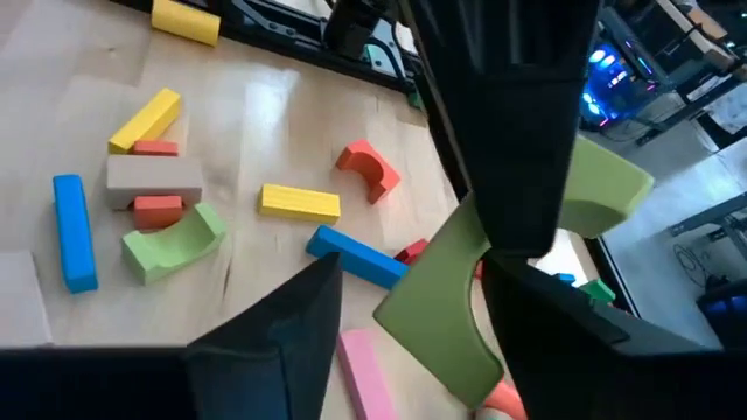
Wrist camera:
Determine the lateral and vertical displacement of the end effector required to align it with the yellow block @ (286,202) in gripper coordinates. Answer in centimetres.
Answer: 8.5 centimeters to the left; 5.5 centimeters down
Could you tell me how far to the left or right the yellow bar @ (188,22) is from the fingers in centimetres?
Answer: 19.8 centimeters to the left
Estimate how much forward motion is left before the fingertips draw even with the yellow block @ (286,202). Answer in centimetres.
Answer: 21.7 centimeters
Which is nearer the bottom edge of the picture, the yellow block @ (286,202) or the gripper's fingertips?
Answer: the gripper's fingertips
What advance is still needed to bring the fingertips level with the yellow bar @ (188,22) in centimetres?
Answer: 33.1 centimeters
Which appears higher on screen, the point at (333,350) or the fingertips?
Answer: the fingertips
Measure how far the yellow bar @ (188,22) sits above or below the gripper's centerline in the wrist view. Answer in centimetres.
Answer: 9.9 centimeters up
